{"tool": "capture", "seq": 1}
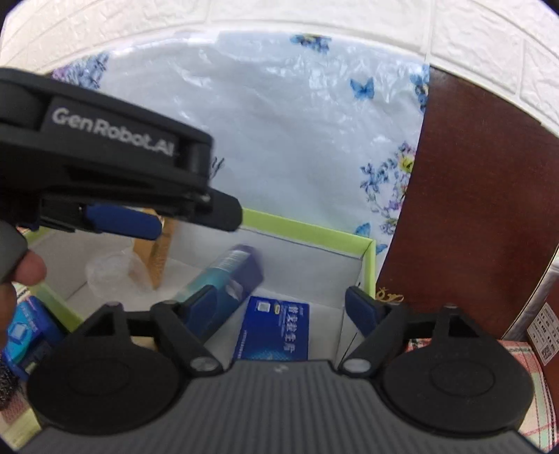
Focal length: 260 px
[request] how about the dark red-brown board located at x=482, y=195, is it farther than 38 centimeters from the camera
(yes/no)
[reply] no
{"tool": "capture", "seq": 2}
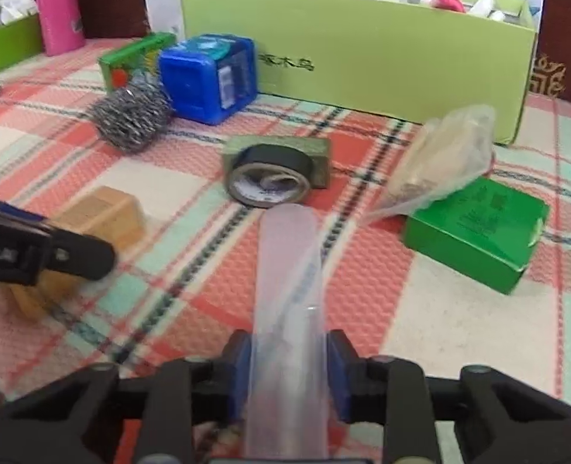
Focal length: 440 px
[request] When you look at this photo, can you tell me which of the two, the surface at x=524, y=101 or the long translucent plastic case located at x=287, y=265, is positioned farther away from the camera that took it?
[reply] the surface at x=524, y=101
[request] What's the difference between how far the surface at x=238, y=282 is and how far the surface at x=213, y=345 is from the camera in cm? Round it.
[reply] 3 centimeters
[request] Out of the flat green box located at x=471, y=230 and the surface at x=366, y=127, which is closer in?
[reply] the flat green box located at x=471, y=230
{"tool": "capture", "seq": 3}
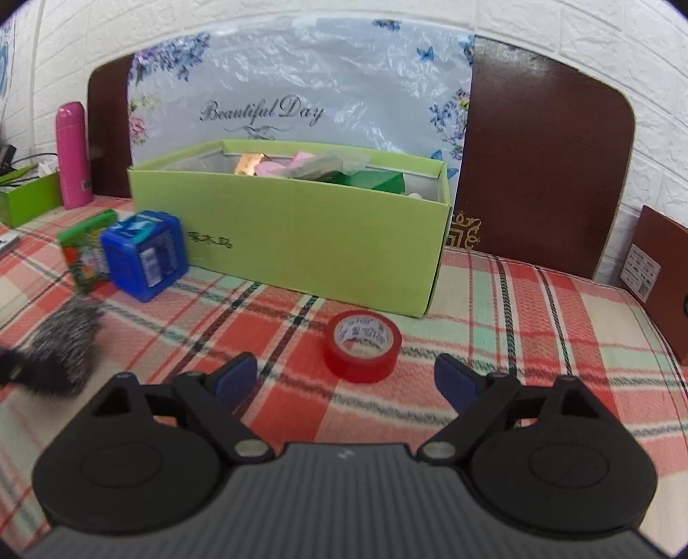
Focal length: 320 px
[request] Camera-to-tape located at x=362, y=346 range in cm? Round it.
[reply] 19 centimeters
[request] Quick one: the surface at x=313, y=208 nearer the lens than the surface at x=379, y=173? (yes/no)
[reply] yes
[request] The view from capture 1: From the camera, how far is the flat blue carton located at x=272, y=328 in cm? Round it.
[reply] 20 centimeters
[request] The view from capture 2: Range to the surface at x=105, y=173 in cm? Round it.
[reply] 27 centimeters
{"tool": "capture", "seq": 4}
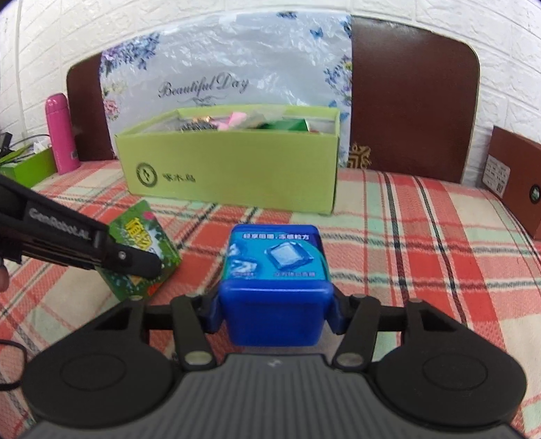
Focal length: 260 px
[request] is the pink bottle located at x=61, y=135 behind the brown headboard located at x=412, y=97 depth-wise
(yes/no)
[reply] yes
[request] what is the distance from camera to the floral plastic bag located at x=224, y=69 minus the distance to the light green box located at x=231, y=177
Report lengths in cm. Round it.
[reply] 8 centimeters
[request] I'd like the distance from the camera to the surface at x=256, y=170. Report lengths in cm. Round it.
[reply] 26 centimeters
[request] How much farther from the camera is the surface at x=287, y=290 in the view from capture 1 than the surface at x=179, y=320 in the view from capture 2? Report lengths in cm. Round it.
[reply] 7 centimeters
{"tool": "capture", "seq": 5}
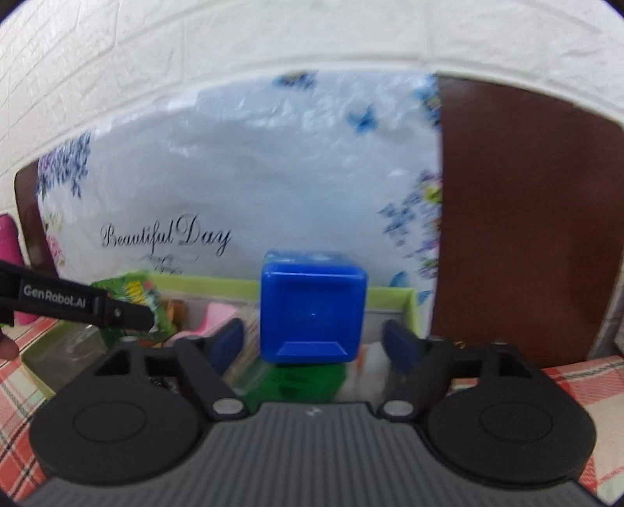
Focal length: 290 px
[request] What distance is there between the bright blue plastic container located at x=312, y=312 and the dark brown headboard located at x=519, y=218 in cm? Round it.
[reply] 16 centimeters
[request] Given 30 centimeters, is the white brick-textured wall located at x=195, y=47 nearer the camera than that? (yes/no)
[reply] yes
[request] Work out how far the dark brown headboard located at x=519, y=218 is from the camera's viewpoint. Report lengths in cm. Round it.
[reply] 17 centimeters
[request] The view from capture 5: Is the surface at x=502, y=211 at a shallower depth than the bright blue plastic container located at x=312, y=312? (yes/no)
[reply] no
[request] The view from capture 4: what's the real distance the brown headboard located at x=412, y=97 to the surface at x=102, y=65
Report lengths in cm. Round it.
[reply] 58 centimeters
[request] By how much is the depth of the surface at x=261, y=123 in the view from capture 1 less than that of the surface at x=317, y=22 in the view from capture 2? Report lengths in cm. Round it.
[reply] 9 centimeters
